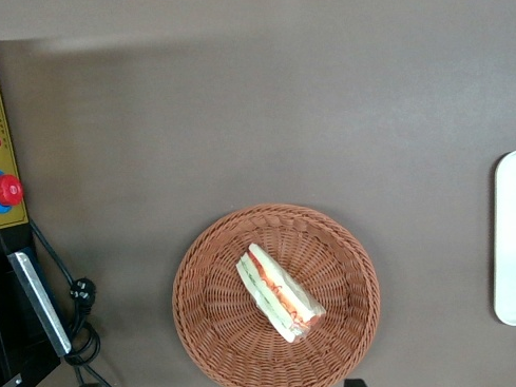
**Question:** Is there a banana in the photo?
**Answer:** No, there isn't.

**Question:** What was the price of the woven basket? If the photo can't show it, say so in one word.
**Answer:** Unknown

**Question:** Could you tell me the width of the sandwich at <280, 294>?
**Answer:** About 0.059 m, judging by the image.

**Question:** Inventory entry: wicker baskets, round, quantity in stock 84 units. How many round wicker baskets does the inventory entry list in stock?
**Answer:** The entry lists 84 units in stock.

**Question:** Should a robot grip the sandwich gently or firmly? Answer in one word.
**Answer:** Gently

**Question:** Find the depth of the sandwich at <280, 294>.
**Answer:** Maybe 0.533 m.

